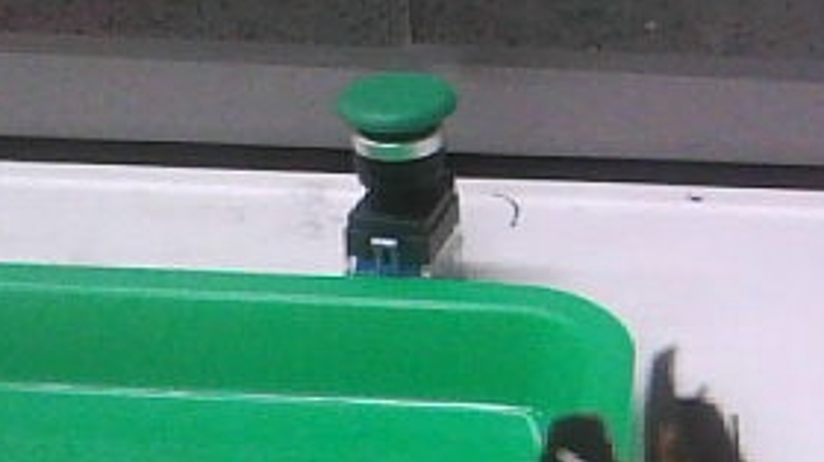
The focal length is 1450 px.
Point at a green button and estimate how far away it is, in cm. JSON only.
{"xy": [381, 104], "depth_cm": 44.5}
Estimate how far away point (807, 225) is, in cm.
53.8
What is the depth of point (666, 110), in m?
0.56
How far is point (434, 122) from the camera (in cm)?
44.5
